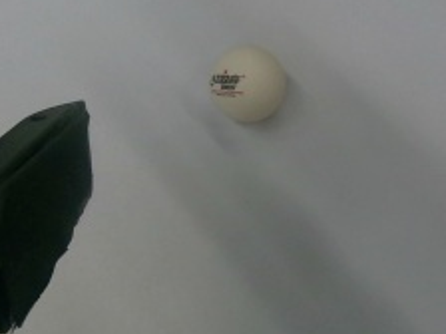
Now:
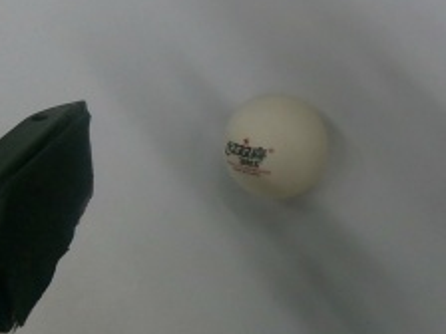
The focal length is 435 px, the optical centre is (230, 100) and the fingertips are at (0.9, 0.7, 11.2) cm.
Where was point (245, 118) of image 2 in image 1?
[224, 59]
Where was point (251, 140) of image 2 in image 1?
[229, 70]
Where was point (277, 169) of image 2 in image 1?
[248, 90]
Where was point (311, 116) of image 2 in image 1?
[270, 59]
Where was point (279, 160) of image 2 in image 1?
[249, 83]
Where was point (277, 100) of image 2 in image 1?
[247, 47]
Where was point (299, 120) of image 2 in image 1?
[261, 59]
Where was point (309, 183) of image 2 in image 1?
[272, 107]
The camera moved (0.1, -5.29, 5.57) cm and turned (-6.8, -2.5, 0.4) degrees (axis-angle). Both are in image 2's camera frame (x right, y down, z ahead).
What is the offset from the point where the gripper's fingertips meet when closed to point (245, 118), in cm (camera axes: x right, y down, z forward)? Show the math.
Same point in image 1: (224, 59)
Lens distortion: small
With the camera's turn undone = (224, 59) rotated by (6.8, 2.5, -0.4) degrees = (243, 6)
Parallax in y = 6 - 118 = -112 px
Pixels from centre = 6 - 100 = -94 px
Depth = (focal length * move down - pixels from centre * move ahead) / parallax = (435 * (-5.29) - (-94) * 5.57) / (-112) = (-2301.15 - (-523.58)) / (-112) = -1777.57 / (-112) = 15.9 cm
Right of the camera = (x - centre x) * depth / focal length = (245 - 230) * 15.9 / 435 = 0.5 cm
Down from the camera = (y - centre y) * depth / focal length = (118 - 100) * 15.9 / 435 = 0.7 cm
From the fingertips = (right, down, depth) - fingertips = (0.5, 0.7, 15.9) - (0.9, 0.7, 11.2) = (-0.4, 0.0, 4.7) cm
Between the fingers? no
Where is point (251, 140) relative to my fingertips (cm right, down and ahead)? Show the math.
Same point in image 1: (229, 70)
Lens distortion: small
With the camera's turn undone = (229, 70) rotated by (6.8, 2.5, -0.4) degrees = (248, 17)
Parallax in y = 17 - 140 = -123 px
Pixels from centre = 17 - 100 = -83 px
Depth = (focal length * move down - pixels from centre * move ahead) / parallax = (435 * (-5.29) - (-83) * 5.57) / (-123) = (-2301.15 - (-462.31)) / (-123) = -1838.84 / (-123) = 14.9 cm
Right of the camera = (x - centre x) * depth / focal length = (251 - 230) * 14.9 / 435 = 0.7 cm
Down from the camera = (y - centre y) * depth / focal length = (140 - 100) * 14.9 / 435 = 1.4 cm
From the fingertips = (right, down, depth) - fingertips = (0.7, 1.4, 14.9) - (0.9, 0.7, 11.2) = (-0.2, 0.7, 3.7) cm
Between the fingers? no
